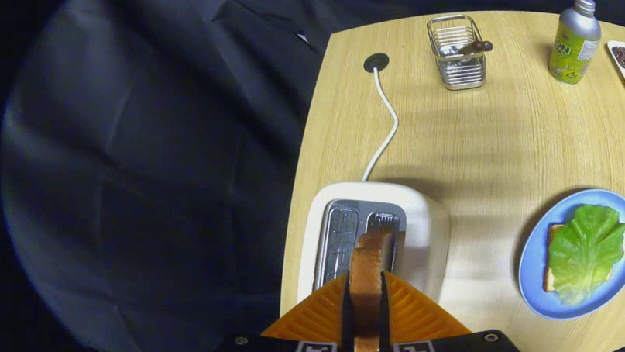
Is the blue plate located at (534, 272) further back in the scene than the wooden table located at (507, 140)? Format: JSON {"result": false}
Kindly provide the distance between the black grommet located at (376, 62) and the blue plate located at (534, 272). Report lengths in millimetres. Format: JSON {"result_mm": 509}
Depth-wise, which is further back, the black grommet located at (376, 62) or the white toaster located at (422, 226)? Format: JSON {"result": "black grommet"}
what depth is point (262, 5) at
Report lengths in millimetres. Format: JSON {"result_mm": 605}
I'm trying to figure out if point (419, 63) or point (536, 132) is closer to the camera. Which? Format: JSON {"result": "point (536, 132)"}
Give me the depth of point (194, 195). Report lengths in millimetres. Format: JSON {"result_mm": 668}
Work out how far point (473, 280) is from the camera's viewpoint. Report lengths in millimetres. Format: JSON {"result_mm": 271}
